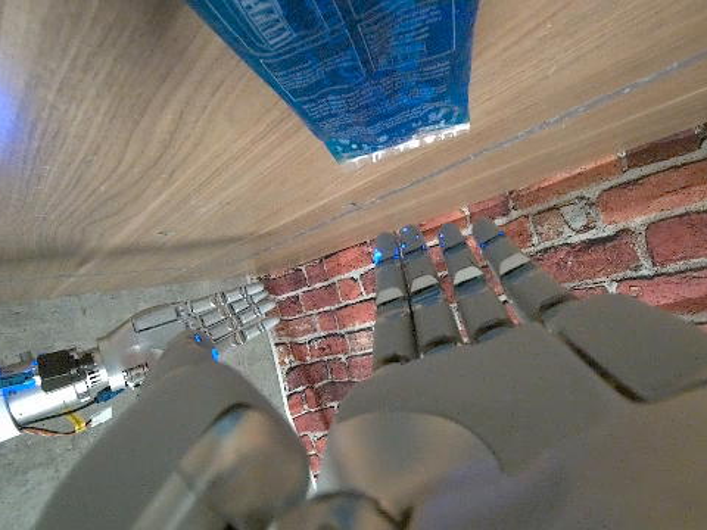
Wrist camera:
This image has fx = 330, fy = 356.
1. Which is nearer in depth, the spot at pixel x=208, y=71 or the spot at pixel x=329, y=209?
the spot at pixel x=208, y=71
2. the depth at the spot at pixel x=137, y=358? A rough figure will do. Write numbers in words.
forty-four centimetres
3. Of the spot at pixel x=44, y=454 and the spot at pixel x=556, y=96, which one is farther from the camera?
the spot at pixel x=44, y=454
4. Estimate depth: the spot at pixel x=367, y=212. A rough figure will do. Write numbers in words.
fifty-five centimetres
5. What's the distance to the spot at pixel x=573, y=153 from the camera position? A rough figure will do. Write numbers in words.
forty-three centimetres
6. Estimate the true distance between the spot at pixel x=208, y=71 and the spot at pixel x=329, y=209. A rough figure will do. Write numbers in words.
thirty-one centimetres
